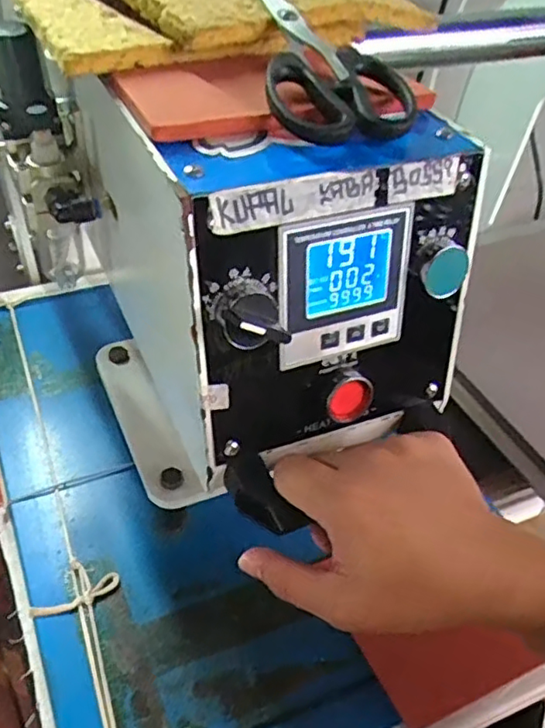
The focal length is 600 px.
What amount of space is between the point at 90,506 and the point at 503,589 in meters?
0.348

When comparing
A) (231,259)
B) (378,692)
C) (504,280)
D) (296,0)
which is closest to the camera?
(231,259)

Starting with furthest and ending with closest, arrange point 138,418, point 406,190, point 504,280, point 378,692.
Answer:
point 504,280 → point 138,418 → point 378,692 → point 406,190

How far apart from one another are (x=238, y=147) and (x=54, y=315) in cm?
46.1

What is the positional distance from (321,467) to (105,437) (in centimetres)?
32.4

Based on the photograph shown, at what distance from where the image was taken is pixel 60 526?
48.3 cm

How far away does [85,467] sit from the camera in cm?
53.0

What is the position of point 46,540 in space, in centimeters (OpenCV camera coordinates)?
(-18.8, 14.7, 47.5)

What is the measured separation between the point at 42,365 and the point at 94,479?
0.162 m

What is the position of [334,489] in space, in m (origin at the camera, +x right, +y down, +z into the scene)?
(0.029, 0.059, 0.280)

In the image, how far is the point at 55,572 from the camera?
454 mm

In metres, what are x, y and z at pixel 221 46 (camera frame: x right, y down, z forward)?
(-0.028, -0.167, 0.333)

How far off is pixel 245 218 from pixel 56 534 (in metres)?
0.339

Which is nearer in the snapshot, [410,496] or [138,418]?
[410,496]

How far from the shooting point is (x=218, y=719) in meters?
0.388

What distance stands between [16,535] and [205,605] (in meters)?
0.173

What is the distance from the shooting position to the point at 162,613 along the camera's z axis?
44.1 centimetres

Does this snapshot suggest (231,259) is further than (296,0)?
No

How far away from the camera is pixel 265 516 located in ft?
1.035

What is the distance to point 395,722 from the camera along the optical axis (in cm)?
39.7

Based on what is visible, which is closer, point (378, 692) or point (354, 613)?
point (354, 613)

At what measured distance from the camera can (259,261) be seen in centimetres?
27.7

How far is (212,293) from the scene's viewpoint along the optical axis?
274 mm
